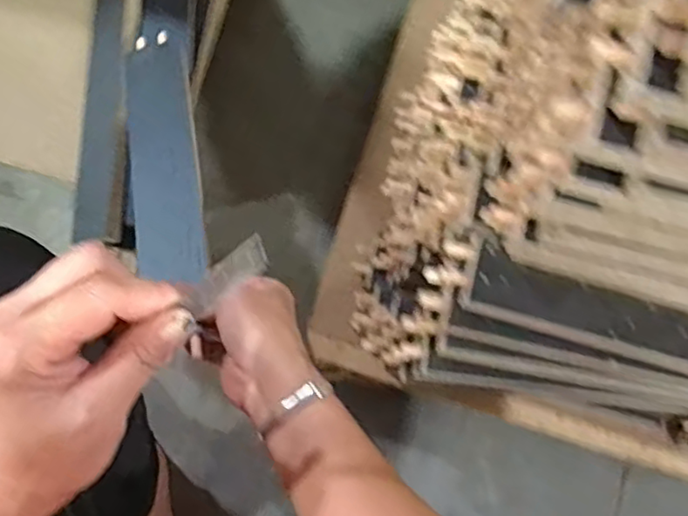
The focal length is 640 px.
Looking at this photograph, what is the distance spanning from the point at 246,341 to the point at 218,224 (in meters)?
0.355

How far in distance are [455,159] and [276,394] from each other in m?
0.252

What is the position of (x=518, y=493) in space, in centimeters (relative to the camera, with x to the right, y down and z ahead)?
(18.6, 26.3, 75.1)

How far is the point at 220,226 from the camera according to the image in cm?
72.8

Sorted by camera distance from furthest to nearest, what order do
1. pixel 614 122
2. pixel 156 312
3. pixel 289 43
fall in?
pixel 289 43, pixel 614 122, pixel 156 312

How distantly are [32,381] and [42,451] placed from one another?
0.029 meters

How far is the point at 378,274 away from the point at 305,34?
1.262ft

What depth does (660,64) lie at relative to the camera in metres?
0.288

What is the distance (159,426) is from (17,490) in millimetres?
445

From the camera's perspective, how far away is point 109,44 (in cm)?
58.9

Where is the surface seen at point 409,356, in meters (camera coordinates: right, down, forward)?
(0.048, 0.079, 0.526)

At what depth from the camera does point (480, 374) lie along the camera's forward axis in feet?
1.745

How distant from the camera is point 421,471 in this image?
2.416ft

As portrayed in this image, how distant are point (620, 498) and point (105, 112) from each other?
695mm

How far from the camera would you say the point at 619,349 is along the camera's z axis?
48.7 centimetres

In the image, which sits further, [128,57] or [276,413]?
[128,57]

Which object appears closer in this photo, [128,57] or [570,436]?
[128,57]

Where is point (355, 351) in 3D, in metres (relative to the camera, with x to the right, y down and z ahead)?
(0.007, 0.095, 0.654)

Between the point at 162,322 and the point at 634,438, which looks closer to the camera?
the point at 162,322

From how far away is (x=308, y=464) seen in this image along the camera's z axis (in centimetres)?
36.2

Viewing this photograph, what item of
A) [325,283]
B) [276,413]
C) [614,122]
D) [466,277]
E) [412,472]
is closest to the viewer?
[614,122]

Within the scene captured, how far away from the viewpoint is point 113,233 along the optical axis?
55.3 cm

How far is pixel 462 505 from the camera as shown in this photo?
0.740 metres
